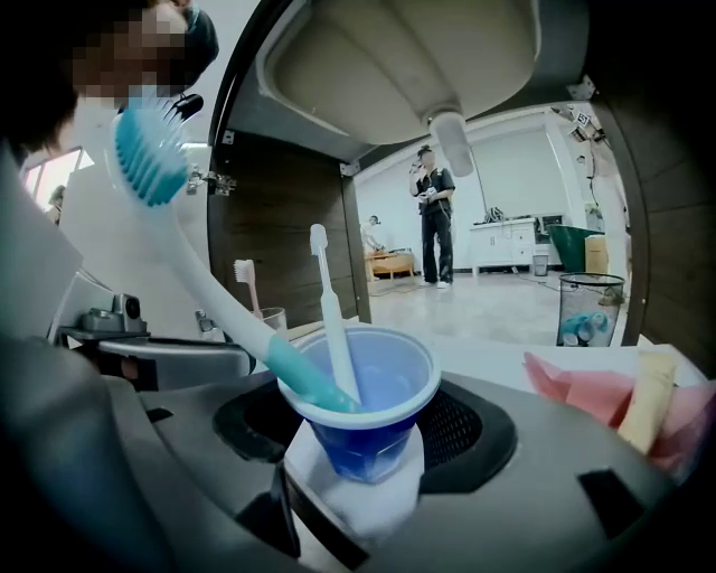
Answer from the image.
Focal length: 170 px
Operator: Give the depth of the point at <481, 174> relative to the camera.
Robot: It's about 98.7 in away.
Operator: The point at <469, 372> — depth?
Robot: Depth: 7.0 in.
Operator: Which one is deeper in the image, the point at <425, 208> or the point at <417, 238>?
Robot: The point at <417, 238>, it's more distant.
Operator: Camera distance of the point at <503, 329>?
Robot: Its depth is about 25.4 in.
Operator: Can you estimate how far the point at <503, 329> is from the point at <350, 130>?
Robot: Just about 37.6 in.
Operator: Give an estimate of the distance between the point at <469, 372> and the point at <417, 238>.
Robot: About 151.3 in.
